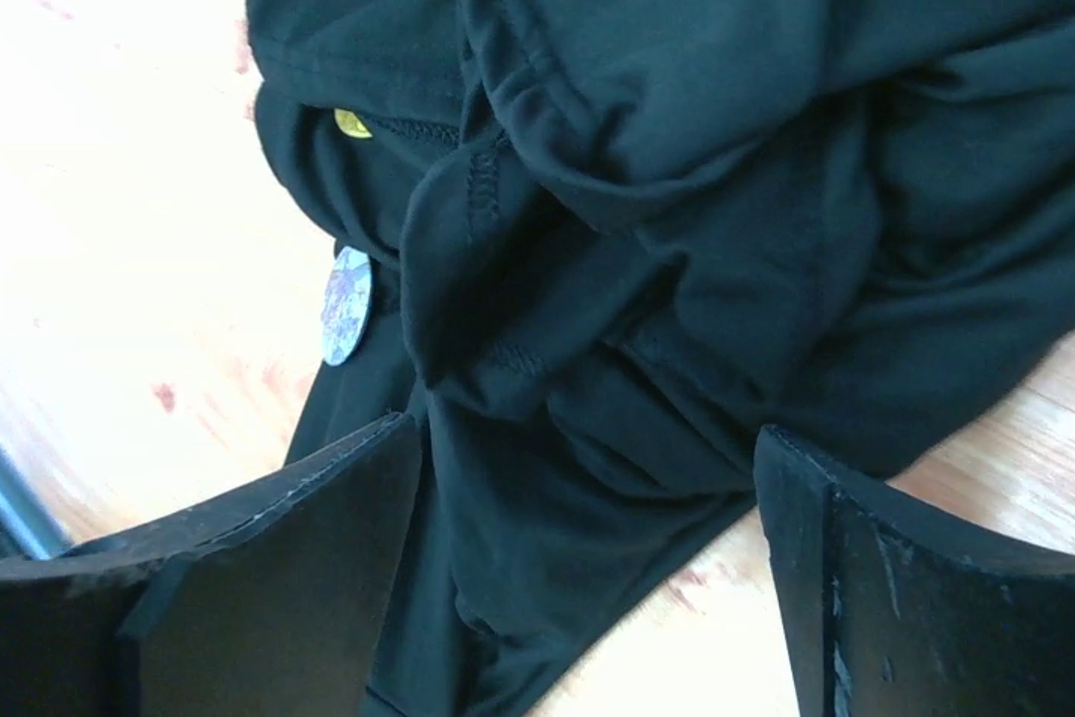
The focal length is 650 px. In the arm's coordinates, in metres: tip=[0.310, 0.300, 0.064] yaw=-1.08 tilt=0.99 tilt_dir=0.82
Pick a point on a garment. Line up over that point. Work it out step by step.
Garment: pixel (734, 214)
Going straight down, the gripper lands at: (605, 426)
Error right in the picture ≈ 0.036 m
Error up in the picture ≈ 0.046 m
Picture right, in the arm's axes = (cos(yaw), sin(yaw)) = (cos(-1.08), sin(-1.08)) = (0.471, -0.882)
Picture up, in the arm's axes = (-sin(yaw), cos(yaw)) = (0.882, 0.471)
Move = error right × picture right + error up × picture up = 0.036 × (0.471, -0.882) + 0.046 × (0.882, 0.471) = (0.058, -0.010) m
New position = tip + move = (0.310, 0.300) + (0.058, -0.010) = (0.368, 0.290) m
Length of the move = √(0.058² + (-0.010)²) = 0.059 m
Lined up already (within 0.02 m)? 0.059 ≥ 0.02, so no
